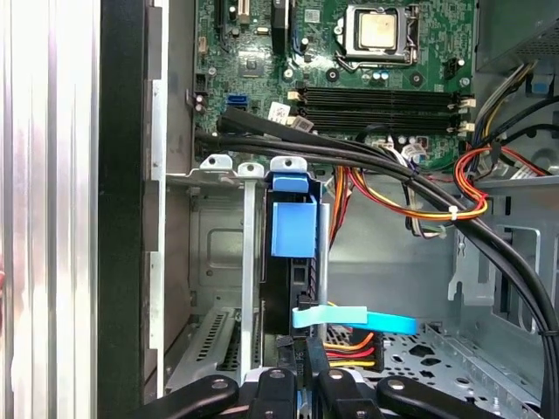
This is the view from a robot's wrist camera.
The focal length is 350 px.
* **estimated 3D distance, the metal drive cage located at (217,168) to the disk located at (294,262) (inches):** 2.3
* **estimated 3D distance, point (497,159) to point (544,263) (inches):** 3.5
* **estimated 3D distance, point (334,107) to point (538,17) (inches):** 6.1
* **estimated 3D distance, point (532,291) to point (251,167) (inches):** 7.1
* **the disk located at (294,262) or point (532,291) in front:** disk located at (294,262)
